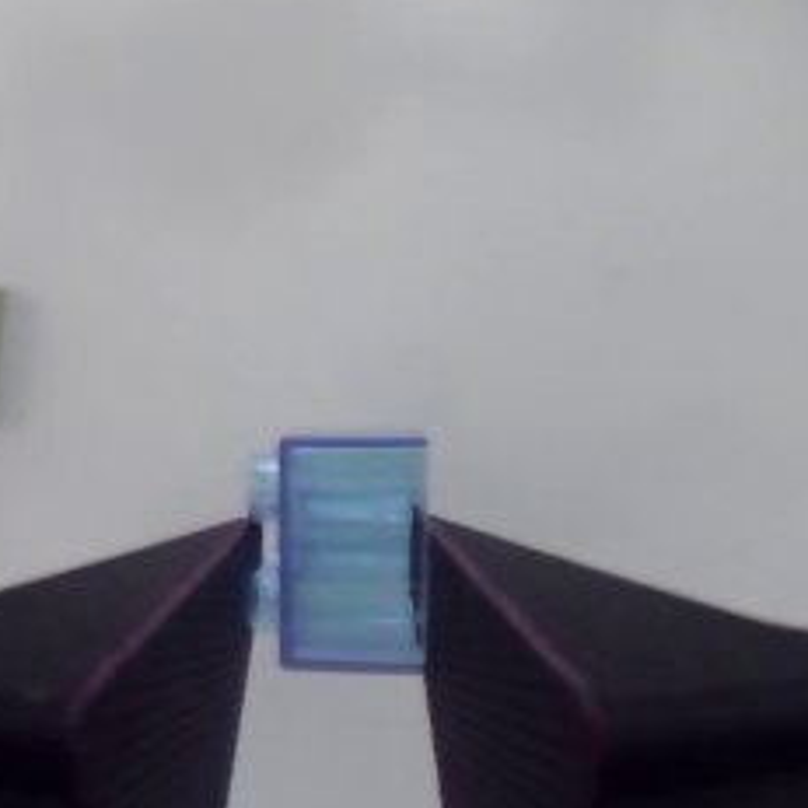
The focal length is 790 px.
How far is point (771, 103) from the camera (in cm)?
15.4
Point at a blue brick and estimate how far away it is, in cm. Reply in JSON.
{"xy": [351, 533], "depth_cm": 10.6}
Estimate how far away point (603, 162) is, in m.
0.155
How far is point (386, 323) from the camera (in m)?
0.155
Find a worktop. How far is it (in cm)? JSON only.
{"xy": [718, 246], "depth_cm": 15.1}
